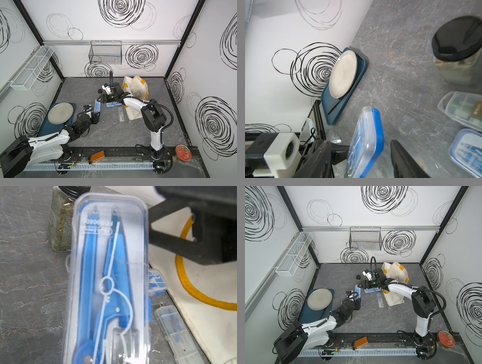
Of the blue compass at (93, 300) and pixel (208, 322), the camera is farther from pixel (208, 322).
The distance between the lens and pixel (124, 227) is 100 mm.
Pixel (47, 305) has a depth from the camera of 195 mm.
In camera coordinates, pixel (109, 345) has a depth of 81 mm.
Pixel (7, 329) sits 157 mm from the camera.
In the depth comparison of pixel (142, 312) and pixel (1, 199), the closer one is pixel (142, 312).
